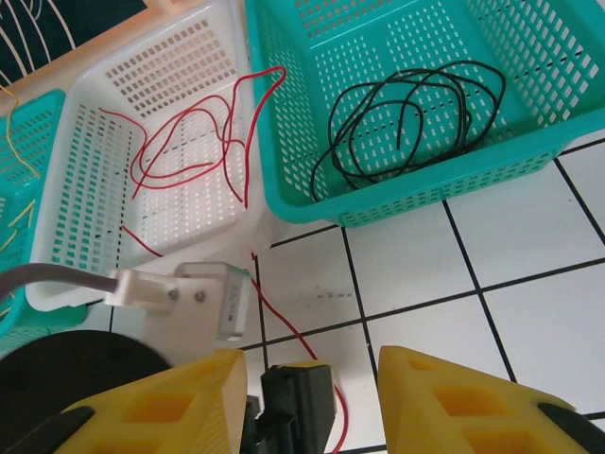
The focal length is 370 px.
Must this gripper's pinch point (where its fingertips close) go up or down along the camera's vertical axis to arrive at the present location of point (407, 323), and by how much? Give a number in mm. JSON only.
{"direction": "down", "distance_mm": 44}

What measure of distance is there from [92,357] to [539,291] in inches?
12.08

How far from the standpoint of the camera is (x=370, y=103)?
16.66 inches

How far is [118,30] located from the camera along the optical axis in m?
0.519

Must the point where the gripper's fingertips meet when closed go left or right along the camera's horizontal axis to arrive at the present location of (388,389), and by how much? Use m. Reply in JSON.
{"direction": "right", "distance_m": 0.017}

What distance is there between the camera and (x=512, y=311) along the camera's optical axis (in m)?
0.292

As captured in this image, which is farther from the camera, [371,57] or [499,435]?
[371,57]

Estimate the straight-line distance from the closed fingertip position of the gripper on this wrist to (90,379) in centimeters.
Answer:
7.0

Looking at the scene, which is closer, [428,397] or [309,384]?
[428,397]

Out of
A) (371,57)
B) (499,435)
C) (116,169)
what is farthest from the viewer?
(116,169)

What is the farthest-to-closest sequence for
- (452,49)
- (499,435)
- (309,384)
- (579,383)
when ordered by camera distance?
(452,49) > (579,383) > (309,384) > (499,435)

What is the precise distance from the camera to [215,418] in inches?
2.60

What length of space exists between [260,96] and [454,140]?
0.193 meters

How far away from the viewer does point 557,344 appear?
27.3 cm

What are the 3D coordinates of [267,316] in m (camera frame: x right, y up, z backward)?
(-0.035, -0.085, -0.371)

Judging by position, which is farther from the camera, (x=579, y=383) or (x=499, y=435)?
(x=579, y=383)

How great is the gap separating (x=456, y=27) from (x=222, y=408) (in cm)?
48.1

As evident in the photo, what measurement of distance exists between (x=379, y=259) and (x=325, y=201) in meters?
0.107

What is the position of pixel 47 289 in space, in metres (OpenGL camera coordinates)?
(-0.250, -0.058, -0.362)

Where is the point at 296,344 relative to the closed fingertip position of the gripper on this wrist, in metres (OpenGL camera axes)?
(-0.008, -0.072, -0.255)

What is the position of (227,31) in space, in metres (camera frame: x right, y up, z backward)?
(-0.096, 0.256, -0.476)

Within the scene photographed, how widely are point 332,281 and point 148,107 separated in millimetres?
397

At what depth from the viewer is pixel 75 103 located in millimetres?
491

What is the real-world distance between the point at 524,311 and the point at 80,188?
1.590 feet

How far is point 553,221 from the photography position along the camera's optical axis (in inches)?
12.11

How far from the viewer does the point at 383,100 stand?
1.380 feet

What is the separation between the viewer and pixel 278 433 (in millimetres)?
197
